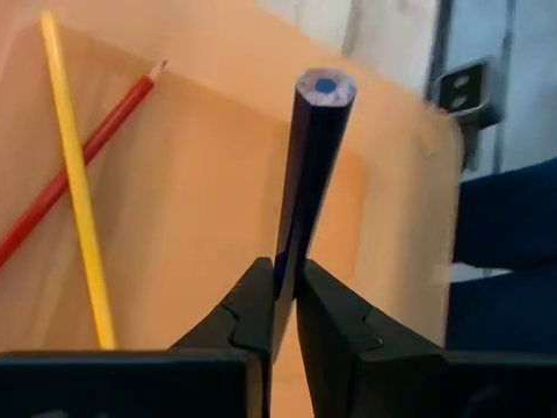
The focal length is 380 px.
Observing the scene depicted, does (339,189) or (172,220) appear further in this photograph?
(339,189)

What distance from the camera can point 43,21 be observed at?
0.175m

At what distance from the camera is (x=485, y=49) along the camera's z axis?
2020 mm

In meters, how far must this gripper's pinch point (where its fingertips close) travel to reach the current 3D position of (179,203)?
0.115

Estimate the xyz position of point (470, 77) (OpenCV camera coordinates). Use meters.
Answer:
(0.149, -0.103, 0.300)

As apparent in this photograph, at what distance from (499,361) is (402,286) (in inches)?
10.38

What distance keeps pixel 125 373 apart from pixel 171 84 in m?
0.202

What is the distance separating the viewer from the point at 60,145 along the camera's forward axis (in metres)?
0.177

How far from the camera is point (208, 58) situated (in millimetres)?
224

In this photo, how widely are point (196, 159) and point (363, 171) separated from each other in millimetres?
130

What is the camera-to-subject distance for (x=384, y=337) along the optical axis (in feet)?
0.209

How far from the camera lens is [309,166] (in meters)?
0.066

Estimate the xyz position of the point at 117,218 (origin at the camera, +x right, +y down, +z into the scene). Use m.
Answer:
(-0.082, 0.005, 0.187)

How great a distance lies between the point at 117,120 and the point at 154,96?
0.085 feet

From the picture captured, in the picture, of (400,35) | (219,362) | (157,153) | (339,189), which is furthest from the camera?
(400,35)

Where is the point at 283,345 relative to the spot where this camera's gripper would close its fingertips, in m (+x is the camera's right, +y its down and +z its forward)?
(-0.001, 0.064, 0.121)

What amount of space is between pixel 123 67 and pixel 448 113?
244mm

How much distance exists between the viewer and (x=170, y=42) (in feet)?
0.697

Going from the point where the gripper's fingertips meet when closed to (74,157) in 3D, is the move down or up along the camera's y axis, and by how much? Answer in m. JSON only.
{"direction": "up", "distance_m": 0.045}

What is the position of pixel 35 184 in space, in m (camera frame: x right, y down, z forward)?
(-0.114, -0.012, 0.169)

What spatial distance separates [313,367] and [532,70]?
2747mm

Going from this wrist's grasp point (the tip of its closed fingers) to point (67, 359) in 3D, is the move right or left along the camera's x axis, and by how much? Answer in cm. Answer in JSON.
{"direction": "left", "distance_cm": 2.3}

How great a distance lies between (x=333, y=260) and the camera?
0.259m

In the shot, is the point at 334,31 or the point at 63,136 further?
the point at 334,31

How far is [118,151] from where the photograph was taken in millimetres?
191

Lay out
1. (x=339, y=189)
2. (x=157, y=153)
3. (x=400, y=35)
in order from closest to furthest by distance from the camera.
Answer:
(x=157, y=153) < (x=339, y=189) < (x=400, y=35)

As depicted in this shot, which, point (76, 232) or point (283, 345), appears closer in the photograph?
point (76, 232)
